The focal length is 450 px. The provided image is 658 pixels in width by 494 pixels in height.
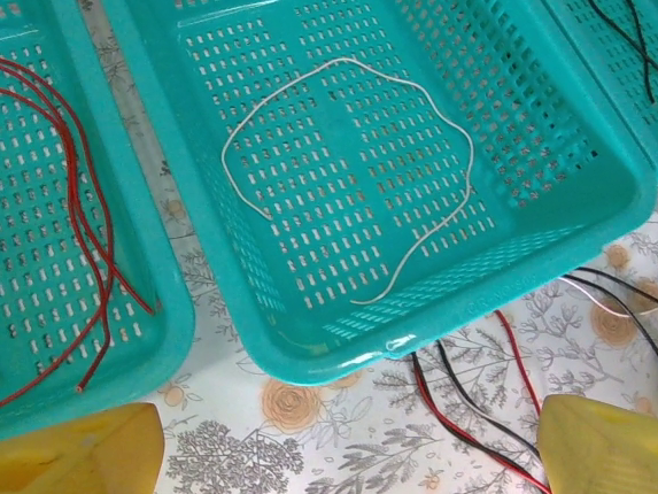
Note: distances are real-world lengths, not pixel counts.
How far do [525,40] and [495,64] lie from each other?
30mm

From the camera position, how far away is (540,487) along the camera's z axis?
30.2 cm

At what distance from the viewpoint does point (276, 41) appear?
1.277 feet

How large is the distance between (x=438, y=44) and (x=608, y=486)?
0.37 m

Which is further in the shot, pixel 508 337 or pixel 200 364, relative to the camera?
pixel 508 337

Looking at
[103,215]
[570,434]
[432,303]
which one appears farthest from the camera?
[103,215]

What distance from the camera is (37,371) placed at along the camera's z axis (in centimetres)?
29.1

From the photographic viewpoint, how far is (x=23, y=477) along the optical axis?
0.241 ft

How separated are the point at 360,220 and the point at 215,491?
0.699 ft

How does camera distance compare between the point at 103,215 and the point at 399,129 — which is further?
the point at 399,129

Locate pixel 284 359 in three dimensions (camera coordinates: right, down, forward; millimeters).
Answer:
(-21, 53, 210)

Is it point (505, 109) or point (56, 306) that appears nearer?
point (56, 306)

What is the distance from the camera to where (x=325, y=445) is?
0.977 ft

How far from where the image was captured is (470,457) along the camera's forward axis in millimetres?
305

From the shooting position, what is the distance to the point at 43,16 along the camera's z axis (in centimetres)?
35.5

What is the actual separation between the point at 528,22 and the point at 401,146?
0.12 m

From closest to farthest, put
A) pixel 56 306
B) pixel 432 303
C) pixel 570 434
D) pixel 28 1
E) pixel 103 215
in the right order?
pixel 570 434 < pixel 432 303 < pixel 56 306 < pixel 103 215 < pixel 28 1

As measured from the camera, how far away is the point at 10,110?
1.131ft

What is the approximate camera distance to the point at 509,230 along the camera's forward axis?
35.6 cm

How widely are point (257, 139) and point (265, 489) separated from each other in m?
0.26

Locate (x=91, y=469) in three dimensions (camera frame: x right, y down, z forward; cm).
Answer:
(-3.8, 3.5, 7.0)

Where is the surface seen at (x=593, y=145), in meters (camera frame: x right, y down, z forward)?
(0.171, -0.066, 0.284)

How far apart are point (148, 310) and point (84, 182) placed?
4.47 inches
